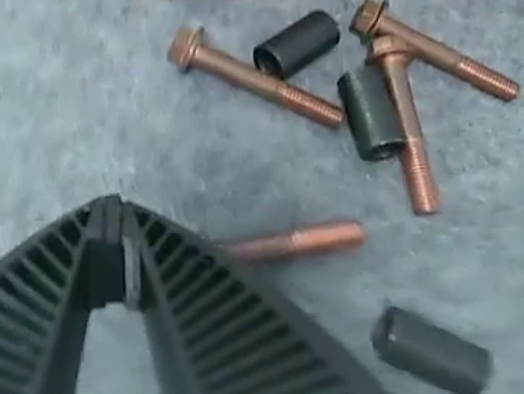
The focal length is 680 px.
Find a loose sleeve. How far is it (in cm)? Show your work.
Location: (433, 350)
Endpoints: (419, 378), (443, 329)
Apparent span = √((443 − 419)² + (378 − 329)²) = 55 px
True span ≈ 1.8 cm
Distance = focal length × true span / apparent span = 680 × 1.8 / 55 = 22.3 cm
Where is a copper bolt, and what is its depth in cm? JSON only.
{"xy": [295, 241], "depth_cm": 24.2}
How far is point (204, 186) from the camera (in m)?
0.258
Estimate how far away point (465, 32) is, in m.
0.313
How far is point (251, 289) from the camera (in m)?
0.102
